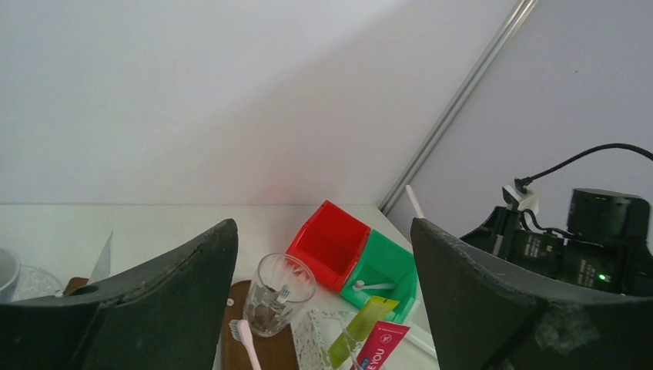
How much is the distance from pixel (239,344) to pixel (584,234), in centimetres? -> 43.7 cm
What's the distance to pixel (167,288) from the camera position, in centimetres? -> 8.4 cm
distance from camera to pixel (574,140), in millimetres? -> 712 mm
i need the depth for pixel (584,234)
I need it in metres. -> 0.376 m
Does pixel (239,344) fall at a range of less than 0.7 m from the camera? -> yes
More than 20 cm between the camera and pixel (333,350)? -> yes
